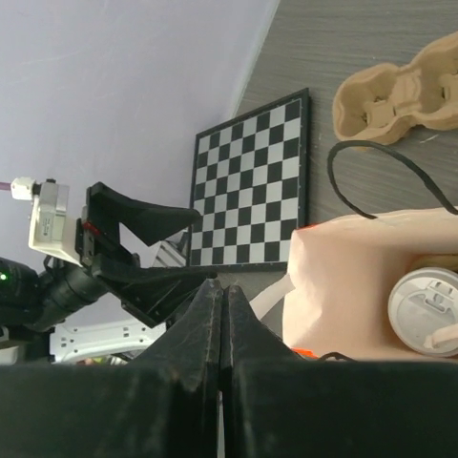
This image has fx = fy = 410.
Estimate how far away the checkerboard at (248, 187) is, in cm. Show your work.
True size ≈ 30.6 cm
Endpoints: (246, 269), (250, 112)
Apparent size = √((250 - 246)² + (269 - 112)²) = 157 px
Depth = focal length · true size / apparent size = 410 · 30.6 / 157 = 79.9 cm
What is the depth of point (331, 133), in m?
0.685
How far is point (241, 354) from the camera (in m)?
0.077
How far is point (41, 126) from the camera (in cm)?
74.1
